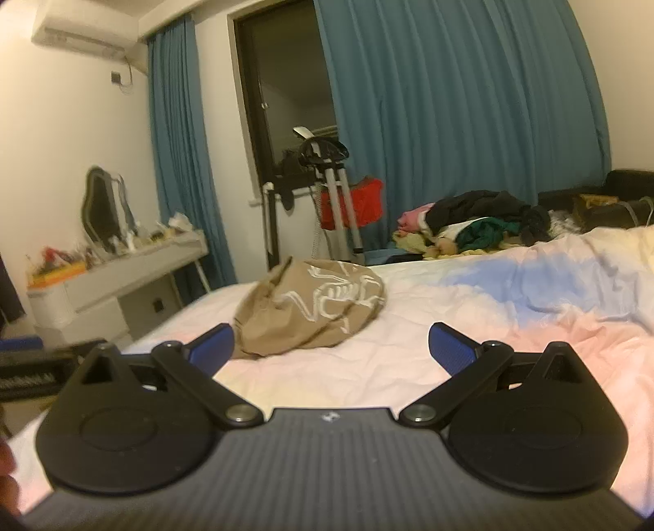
**Question:** Give me the depth of the pale pastel bedspread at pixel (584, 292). Answer in centimetres. Number only.
**Answer:** 36.2

**Question:** Longest visible extent of the tan garment at pixel (312, 303), in centimetres? Number only.
**Answer:** 26.1

**Question:** Is the tan garment at pixel (312, 303) small enough across to fit a 20 cm opening? Answer yes or no.
**Answer:** yes

**Question:** Tell me the distance from the camera to the tan garment at pixel (312, 303). Answer in centimetres. Number only.
**Answer:** 46.0

